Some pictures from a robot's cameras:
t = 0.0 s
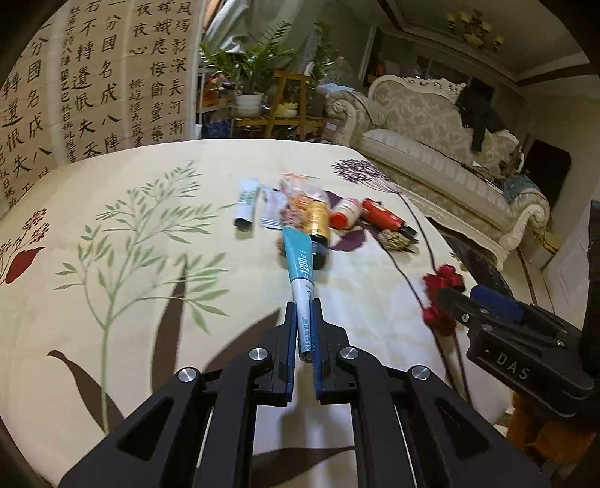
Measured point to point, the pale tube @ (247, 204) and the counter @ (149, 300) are 13.3 cm apart.
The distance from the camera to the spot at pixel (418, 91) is 155.2 cm.
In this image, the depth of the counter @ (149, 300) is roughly 14.1 cm.
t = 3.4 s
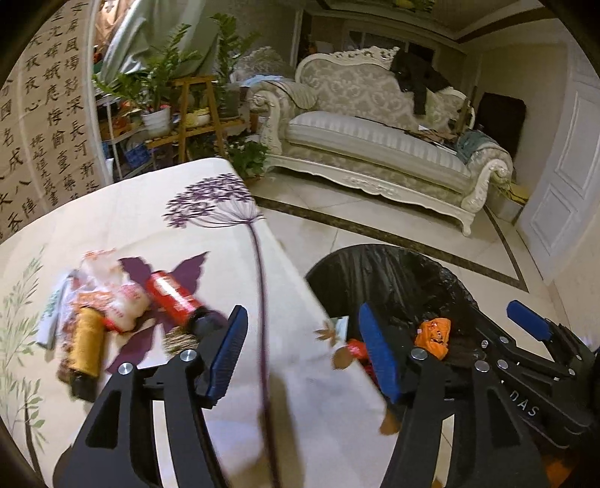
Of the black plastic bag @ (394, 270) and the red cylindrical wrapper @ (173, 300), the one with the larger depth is the black plastic bag.
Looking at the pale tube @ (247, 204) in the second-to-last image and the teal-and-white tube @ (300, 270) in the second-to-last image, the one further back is the pale tube.
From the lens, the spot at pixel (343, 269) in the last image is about 33.0 cm away.
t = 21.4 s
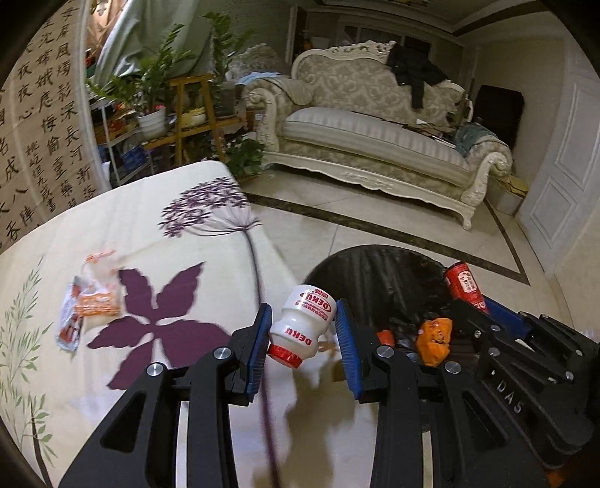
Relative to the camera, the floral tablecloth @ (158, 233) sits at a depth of 21.3 cm.
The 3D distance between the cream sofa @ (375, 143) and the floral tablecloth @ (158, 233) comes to 133.8 cm.
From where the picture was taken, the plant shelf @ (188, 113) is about 88.0 cm away.
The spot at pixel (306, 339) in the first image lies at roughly 10.2 cm from the camera.
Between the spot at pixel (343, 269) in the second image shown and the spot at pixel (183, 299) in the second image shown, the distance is 23.8 cm.
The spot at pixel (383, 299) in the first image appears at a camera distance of 18.2 cm.
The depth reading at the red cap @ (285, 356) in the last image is 9.7 cm.
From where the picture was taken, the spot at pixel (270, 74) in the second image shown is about 260.3 cm away.
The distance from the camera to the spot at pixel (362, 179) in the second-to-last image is 143.6 cm.
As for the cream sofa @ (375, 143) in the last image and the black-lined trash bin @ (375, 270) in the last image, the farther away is the cream sofa.
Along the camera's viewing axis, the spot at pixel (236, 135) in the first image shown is 137.9 cm out.
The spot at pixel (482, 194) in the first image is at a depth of 117.0 cm.
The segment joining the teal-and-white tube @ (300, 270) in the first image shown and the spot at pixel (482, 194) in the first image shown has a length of 164.2 cm.
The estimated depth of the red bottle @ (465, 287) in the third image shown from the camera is 13.8 cm.
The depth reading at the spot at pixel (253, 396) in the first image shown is 6.1 cm.
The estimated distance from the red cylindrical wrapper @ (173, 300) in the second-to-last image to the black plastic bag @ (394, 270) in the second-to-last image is 31.6 cm.
